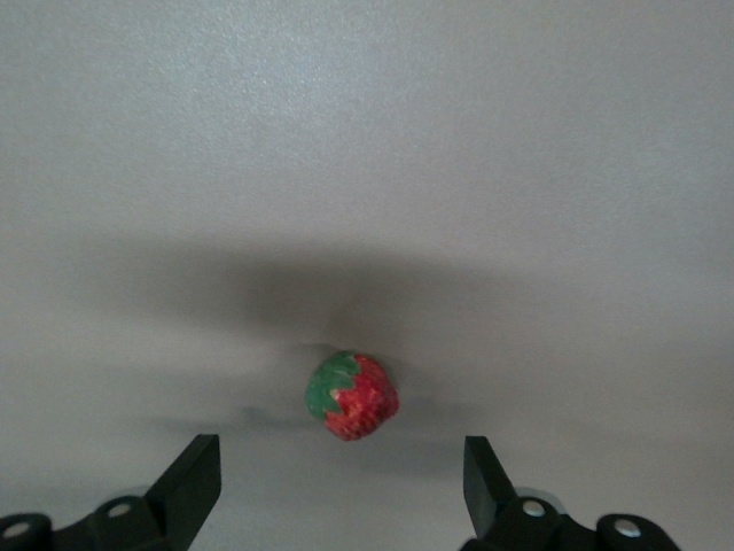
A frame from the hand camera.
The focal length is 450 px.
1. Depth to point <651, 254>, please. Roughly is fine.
Maybe 0.18 metres.
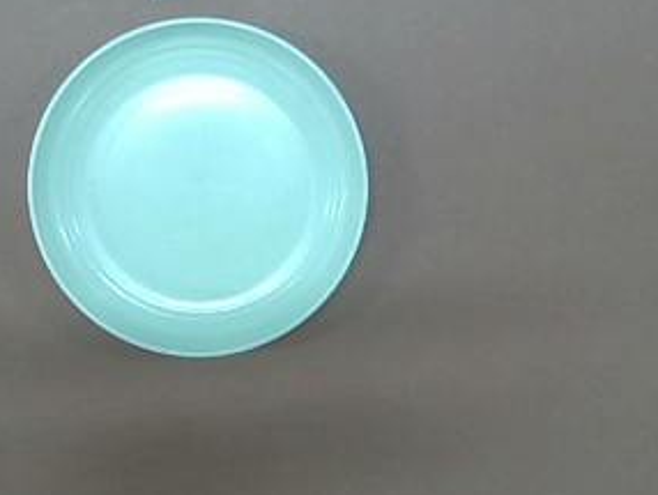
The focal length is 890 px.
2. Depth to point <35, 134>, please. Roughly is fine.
Maybe 0.52 metres.
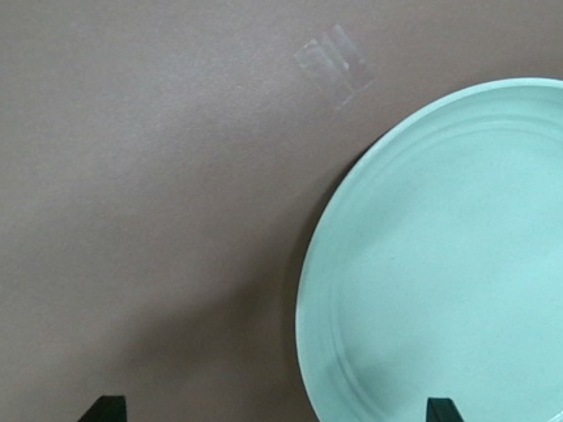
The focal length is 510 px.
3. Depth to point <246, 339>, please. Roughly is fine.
Maybe 0.23 metres.
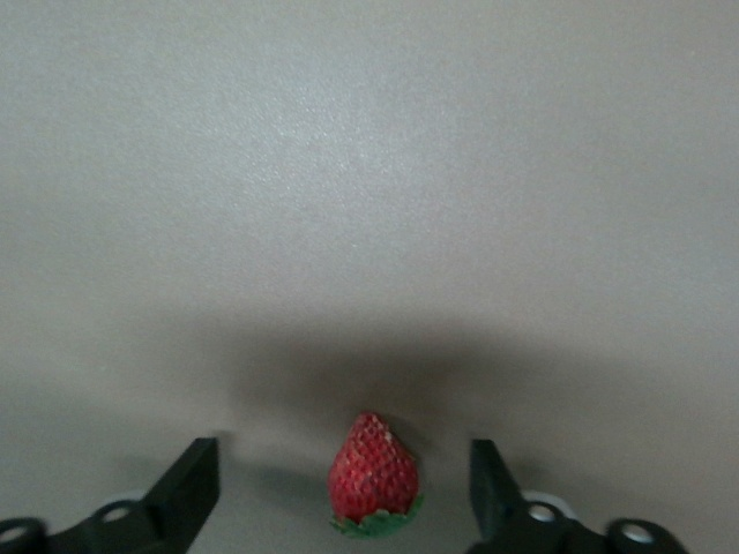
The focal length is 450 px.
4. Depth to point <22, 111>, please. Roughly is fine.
Maybe 0.15 metres.
